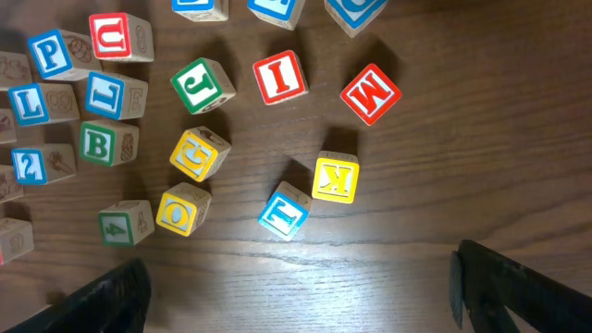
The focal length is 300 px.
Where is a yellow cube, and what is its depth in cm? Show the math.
Pixel: (338, 166)
Edge pixels: (315, 173), (357, 180)
Size in pixels = √((357 - 315)² + (180 - 173)²) = 43 px
True size ≈ 3.0 cm
Depth = focal length × true size / size in pixels = 300 × 3.0 / 43 = 20.9 cm
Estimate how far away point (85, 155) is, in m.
0.239
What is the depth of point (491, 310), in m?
0.081
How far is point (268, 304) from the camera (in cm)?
28.0
